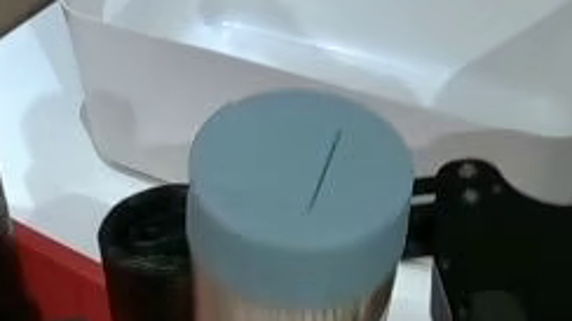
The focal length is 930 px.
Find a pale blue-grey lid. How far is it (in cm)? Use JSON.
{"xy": [301, 176], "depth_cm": 19.6}
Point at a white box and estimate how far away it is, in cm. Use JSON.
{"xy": [472, 33], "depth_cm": 62.4}
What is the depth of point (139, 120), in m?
0.528
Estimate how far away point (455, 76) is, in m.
0.641
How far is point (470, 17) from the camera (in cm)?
61.9
